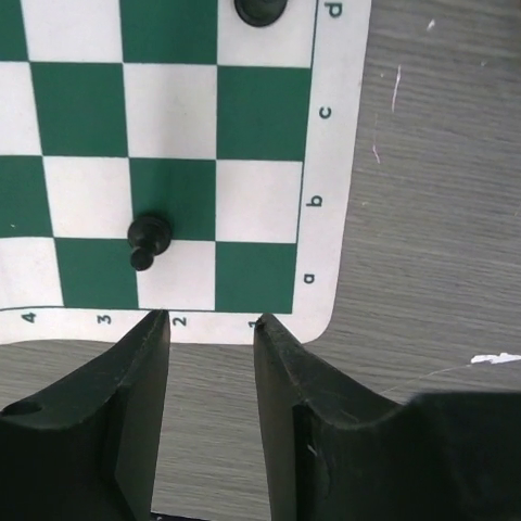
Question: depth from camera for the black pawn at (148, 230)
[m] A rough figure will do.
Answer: The camera is 0.20 meters from the black pawn at (148, 230).

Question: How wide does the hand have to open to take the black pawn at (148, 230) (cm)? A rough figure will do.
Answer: Just about 2 centimeters.

